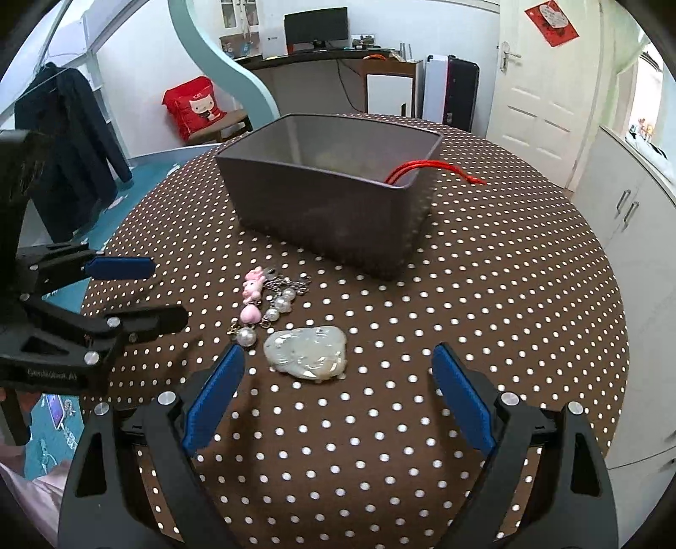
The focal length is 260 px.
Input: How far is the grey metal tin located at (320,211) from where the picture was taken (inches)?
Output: 5.9 inches.
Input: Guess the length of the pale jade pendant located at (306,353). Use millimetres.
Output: 42 millimetres.
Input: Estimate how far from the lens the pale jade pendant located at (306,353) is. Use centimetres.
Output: 12.9 centimetres.
